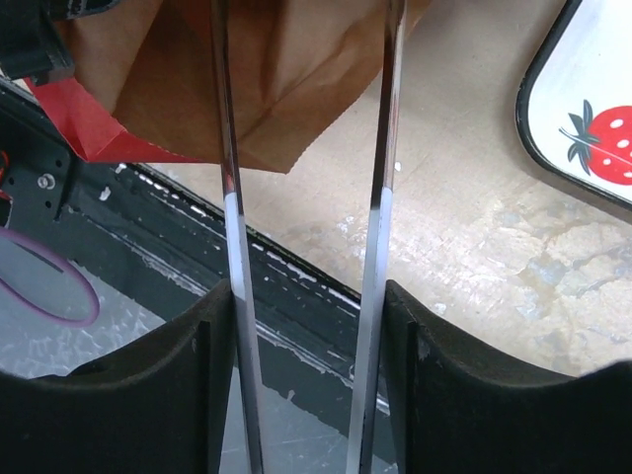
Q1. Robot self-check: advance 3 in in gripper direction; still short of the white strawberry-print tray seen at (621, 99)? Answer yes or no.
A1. yes

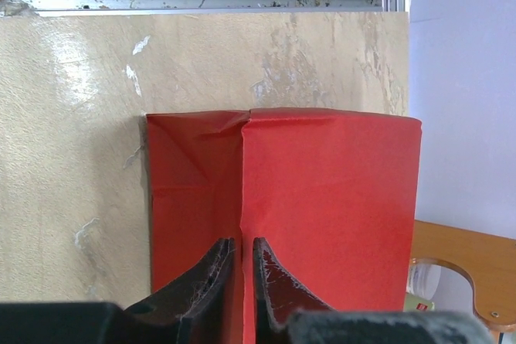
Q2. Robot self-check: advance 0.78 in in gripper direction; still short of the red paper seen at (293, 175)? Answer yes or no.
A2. yes

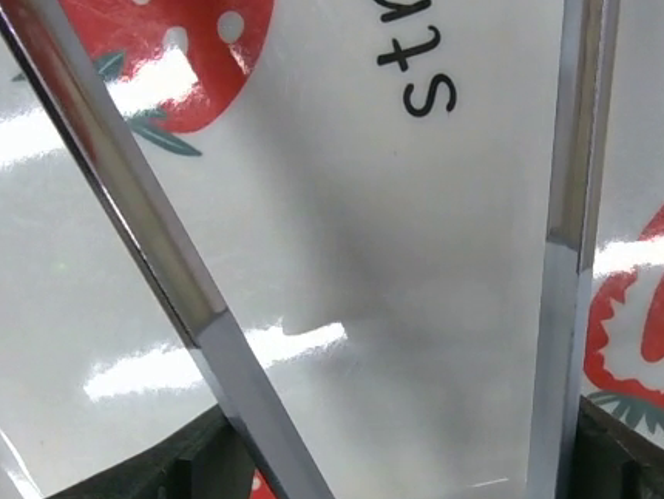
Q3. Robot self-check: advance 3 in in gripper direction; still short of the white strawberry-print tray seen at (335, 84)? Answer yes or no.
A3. no

